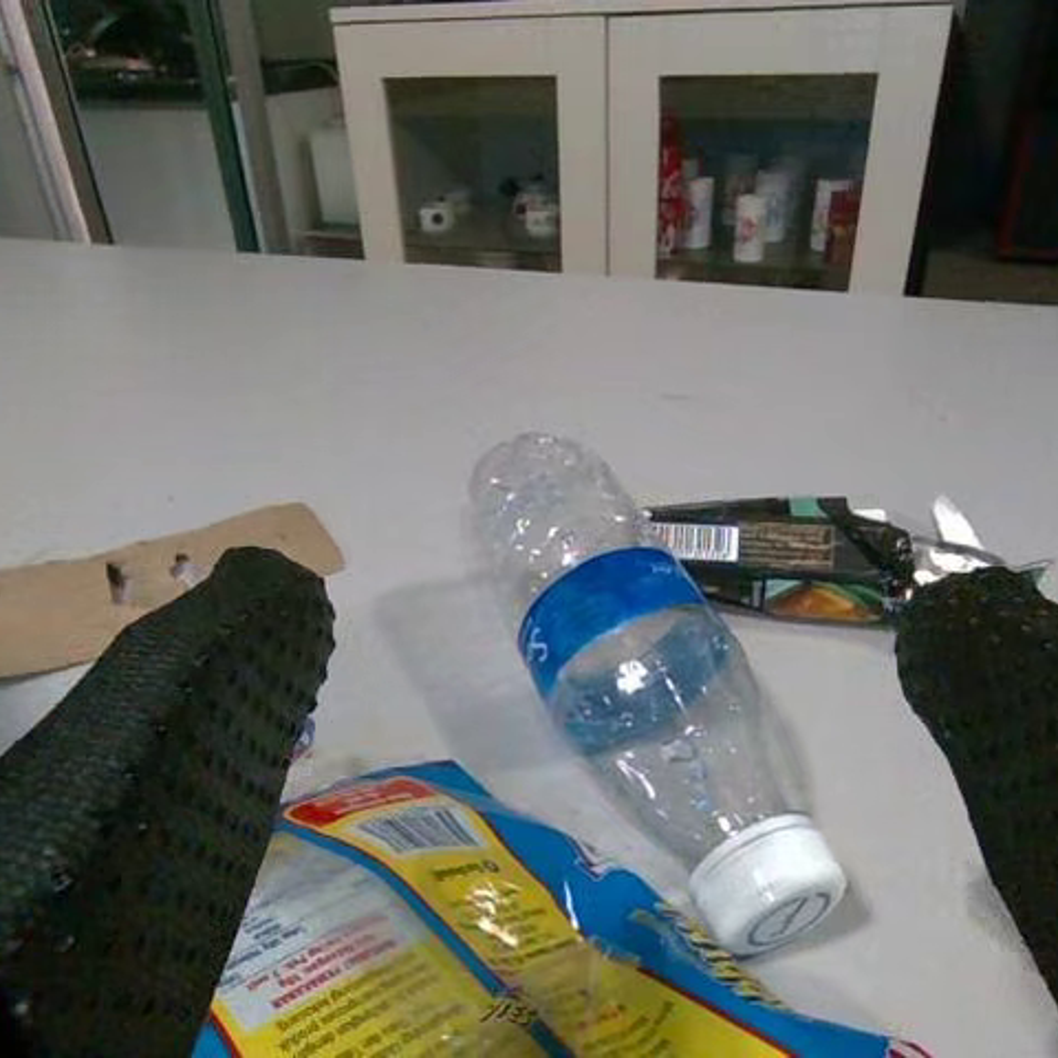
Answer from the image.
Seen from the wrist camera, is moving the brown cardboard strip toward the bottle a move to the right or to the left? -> right
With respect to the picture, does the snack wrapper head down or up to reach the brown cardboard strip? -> up
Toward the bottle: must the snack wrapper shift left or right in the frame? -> right
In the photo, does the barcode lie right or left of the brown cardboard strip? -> right
